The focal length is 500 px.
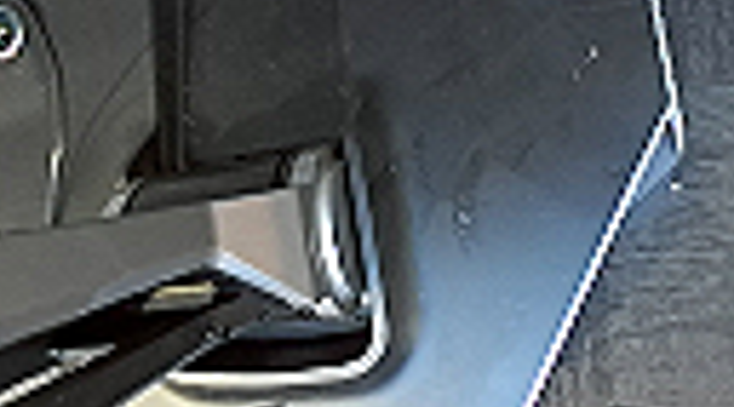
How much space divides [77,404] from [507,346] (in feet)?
0.957

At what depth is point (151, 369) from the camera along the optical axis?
21.6cm

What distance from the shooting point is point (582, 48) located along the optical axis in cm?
36.9

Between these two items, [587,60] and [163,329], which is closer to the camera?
[163,329]

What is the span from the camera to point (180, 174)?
1.285 ft

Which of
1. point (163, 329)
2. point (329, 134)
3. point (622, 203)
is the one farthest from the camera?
point (329, 134)

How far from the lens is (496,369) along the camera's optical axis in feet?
1.256

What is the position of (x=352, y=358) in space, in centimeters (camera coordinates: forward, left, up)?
(39.7, 1.1, -12.1)

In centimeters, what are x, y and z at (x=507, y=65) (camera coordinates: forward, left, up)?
(38.3, -10.8, 10.6)

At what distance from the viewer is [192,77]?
0.497 m

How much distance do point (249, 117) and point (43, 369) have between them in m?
0.273

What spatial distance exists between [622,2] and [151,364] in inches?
15.04

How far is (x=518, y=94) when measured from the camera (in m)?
0.380

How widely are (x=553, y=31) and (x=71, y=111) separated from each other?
458mm

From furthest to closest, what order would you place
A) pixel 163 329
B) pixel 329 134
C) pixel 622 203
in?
pixel 329 134, pixel 622 203, pixel 163 329

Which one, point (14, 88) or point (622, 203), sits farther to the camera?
point (14, 88)

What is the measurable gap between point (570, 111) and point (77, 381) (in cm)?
34.5

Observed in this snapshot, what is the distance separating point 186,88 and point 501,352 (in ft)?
1.247

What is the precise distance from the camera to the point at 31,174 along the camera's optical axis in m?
0.511

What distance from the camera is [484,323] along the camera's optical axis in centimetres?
38.6

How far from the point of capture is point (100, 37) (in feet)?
1.618

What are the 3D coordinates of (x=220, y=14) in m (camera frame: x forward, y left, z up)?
(0.497, 0.147, 0.191)

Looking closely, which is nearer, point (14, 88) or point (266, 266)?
point (266, 266)
